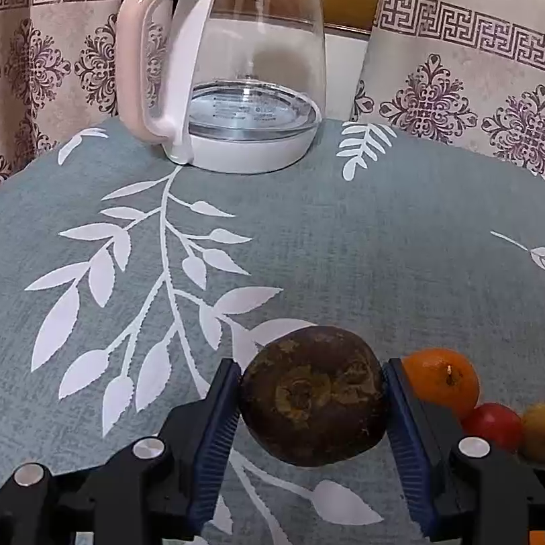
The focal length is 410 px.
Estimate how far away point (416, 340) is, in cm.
21.6
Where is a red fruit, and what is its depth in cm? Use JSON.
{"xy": [497, 422], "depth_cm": 15.7}
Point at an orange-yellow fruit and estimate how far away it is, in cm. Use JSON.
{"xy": [444, 377], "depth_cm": 16.3}
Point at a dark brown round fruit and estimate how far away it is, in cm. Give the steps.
Position in the image: (313, 395)
Endpoints: (242, 415), (382, 378)
Size in the image = sqrt((382 - 242)**2 + (415 - 378)**2) = 145 px
Real size ~ 4.0 cm
Depth = focal length * real size / size in the image = 410 * 4.0 / 145 = 11.3 cm
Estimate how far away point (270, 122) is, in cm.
33.7
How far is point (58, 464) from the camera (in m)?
0.127
